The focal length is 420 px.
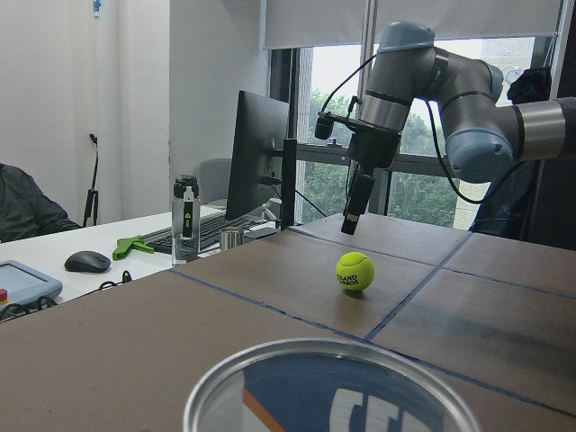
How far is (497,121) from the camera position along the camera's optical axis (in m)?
0.526

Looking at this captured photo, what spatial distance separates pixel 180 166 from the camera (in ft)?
7.937

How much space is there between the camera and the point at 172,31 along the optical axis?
7.305 feet

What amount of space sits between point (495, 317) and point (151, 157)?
6.995 ft

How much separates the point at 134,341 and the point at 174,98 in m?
2.001

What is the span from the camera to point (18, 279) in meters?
0.873

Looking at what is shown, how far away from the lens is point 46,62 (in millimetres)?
2366

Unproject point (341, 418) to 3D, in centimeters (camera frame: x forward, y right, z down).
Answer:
(41.6, 5.3, 19.9)

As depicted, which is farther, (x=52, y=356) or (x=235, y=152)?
(x=235, y=152)

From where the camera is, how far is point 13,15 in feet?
7.188

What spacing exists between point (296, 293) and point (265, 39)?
2.545 metres

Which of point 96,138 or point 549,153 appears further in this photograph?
point 96,138

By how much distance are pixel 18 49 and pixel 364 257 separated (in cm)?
239.6

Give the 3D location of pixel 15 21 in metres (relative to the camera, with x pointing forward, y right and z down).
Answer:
(2.203, -1.447, -1.048)

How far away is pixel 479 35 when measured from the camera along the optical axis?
220.3 cm

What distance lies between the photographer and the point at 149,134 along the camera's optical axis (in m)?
2.387

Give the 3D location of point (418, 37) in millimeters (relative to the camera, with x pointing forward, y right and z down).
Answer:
(551, 171, -239)

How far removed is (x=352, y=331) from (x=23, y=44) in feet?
8.244

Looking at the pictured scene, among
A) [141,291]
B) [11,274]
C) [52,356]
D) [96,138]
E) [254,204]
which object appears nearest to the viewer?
[52,356]

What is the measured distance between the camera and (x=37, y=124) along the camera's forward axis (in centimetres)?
238.9

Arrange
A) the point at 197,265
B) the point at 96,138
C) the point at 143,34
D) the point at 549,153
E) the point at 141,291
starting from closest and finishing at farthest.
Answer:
the point at 549,153 < the point at 141,291 < the point at 197,265 < the point at 143,34 < the point at 96,138

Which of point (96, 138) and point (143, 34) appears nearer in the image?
point (143, 34)

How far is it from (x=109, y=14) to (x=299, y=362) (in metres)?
2.434
